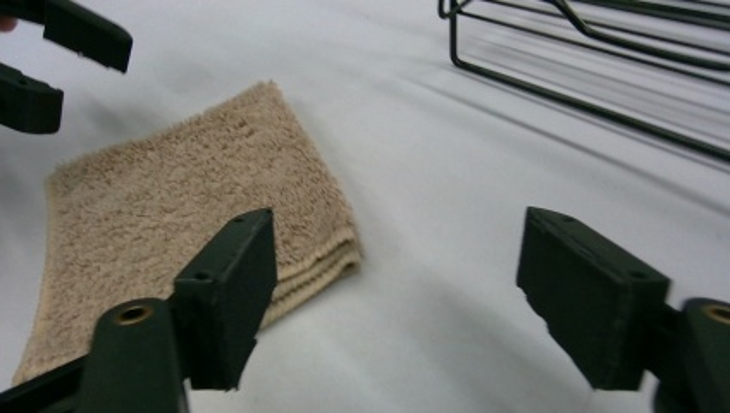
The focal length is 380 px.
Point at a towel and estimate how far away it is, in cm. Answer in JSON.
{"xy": [190, 207], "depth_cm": 16.5}
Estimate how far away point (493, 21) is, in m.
0.245
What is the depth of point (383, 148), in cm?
19.3
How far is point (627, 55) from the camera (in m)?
0.205
